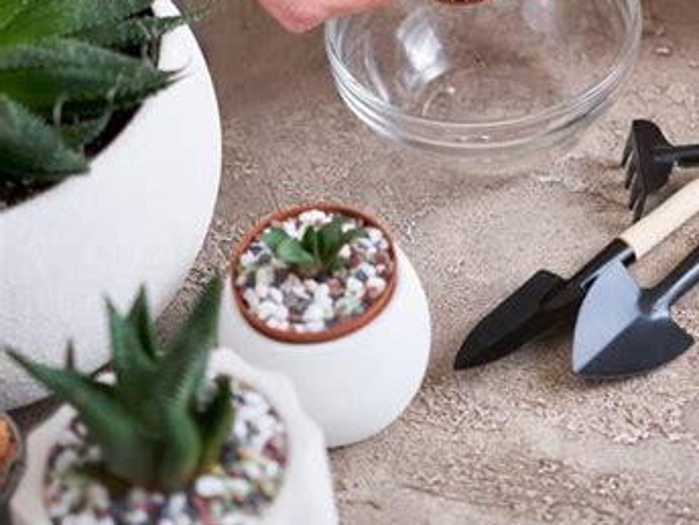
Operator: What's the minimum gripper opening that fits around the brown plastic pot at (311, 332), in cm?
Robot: Probably around 5.7 cm.
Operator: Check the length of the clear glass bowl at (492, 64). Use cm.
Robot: Around 12.6 cm, longest side.
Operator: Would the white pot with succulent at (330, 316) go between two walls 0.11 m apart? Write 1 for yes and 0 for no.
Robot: 1
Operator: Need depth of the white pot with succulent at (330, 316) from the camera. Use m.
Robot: Around 0.870 m.
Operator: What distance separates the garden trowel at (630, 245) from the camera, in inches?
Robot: 37.5 in, roughly.
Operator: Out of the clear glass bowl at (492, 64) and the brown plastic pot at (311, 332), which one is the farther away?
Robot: The clear glass bowl is farther.
